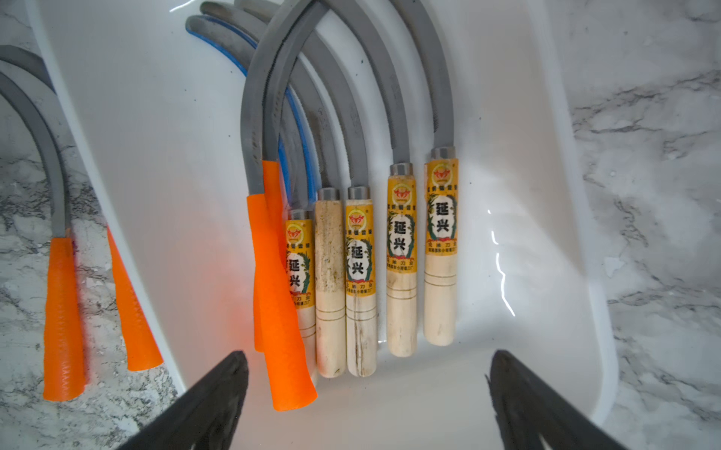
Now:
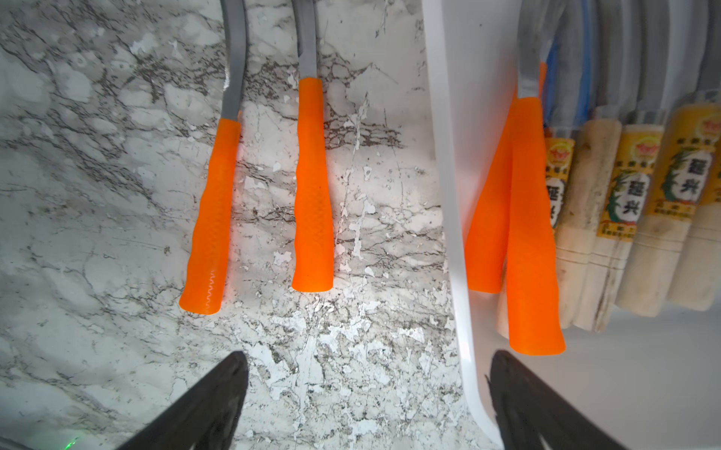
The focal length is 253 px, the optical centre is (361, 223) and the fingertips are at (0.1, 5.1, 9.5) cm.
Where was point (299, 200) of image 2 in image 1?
[118, 294]
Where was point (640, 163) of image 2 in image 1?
[353, 231]
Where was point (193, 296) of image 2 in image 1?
[52, 386]
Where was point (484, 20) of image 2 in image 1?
[231, 132]
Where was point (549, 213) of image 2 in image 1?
[291, 282]
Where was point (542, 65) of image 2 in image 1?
[271, 164]
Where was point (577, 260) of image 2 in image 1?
[326, 317]
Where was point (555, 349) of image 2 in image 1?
[306, 401]
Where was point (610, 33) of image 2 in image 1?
[319, 129]
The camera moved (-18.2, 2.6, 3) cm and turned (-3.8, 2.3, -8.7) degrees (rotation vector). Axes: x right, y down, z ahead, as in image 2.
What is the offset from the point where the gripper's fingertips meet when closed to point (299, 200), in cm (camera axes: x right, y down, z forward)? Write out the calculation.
In image 1: (118, 294)
Lens distortion: small
With the camera's turn undone = (118, 294) rotated by (3.8, -2.3, 8.7) degrees = (94, 240)
Disparity in x = 94 - 299 = -205 px
Pixels from centre = 94 - 361 = -267 px
Depth = (focal length × move right - pixels from centre × move ahead) / disparity = (253 × (-18.2) - (-267) × 3) / (-205) = (-4604.6 - (-801)) / (-205) = -3803.6 / (-205) = 18.6 cm
Right of the camera = (x - centre x) × depth / focal length = (299 - 361) × 18.6 / 253 = -4.6 cm
Down from the camera = (y - centre y) × depth / focal length = (200 - 223) × 18.6 / 253 = -1.7 cm
From the fingertips = (right, down, depth) - fingertips = (-4.6, -1.7, 18.6) - (0.1, 5.1, 9.5) = (-4.7, -6.8, 9.1) cm
Would the fingertips close on that exact spot? no
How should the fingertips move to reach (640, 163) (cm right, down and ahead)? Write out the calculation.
In image 1: (353, 231)
Lens distortion: small
With the camera's turn undone = (353, 231) rotated by (3.8, -2.3, 8.7) degrees = (343, 212)
Disparity in x = 343 - 640 = -297 px
Pixels from centre = 343 - 361 = -18 px
Depth = (focal length × move right - pixels from centre × move ahead) / disparity = (253 × (-18.2) - (-18) × 3) / (-297) = (-4604.6 - (-54)) / (-297) = -4550.6 / (-297) = 15.3 cm
Right of the camera ≈ 16.9 cm
Down from the camera ≈ -3.4 cm
From the fingertips = (right, down, depth) - fingertips = (16.9, -3.4, 15.3) - (0.1, 5.1, 9.5) = (16.8, -8.5, 5.8) cm
Would the fingertips close on that exact spot? no
